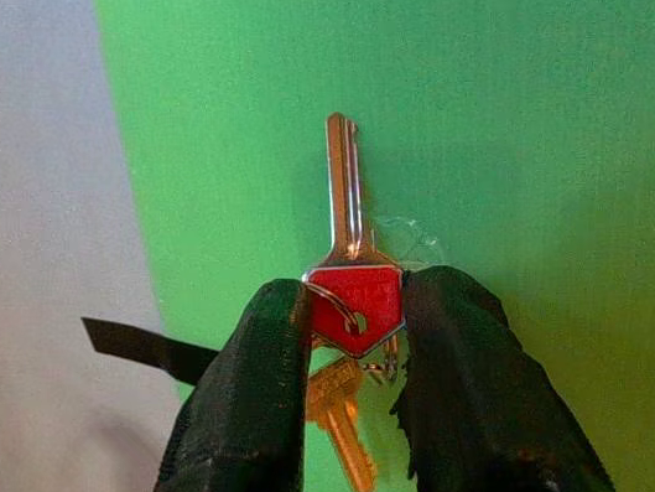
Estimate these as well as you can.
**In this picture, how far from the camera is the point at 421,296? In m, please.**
0.097m from the camera.

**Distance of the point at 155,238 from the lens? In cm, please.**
Close to 15.7cm.

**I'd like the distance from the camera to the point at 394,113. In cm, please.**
It's 9.8cm away.

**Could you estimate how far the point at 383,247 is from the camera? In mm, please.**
I'd estimate 111mm.

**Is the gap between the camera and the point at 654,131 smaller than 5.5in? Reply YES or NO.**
YES

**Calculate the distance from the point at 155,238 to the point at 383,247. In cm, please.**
Somewhere around 8.0cm.

